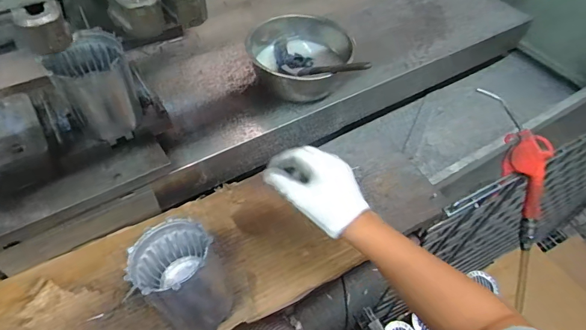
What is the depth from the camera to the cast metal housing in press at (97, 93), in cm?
51.3
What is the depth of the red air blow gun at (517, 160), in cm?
58.8
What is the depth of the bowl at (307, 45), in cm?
70.0
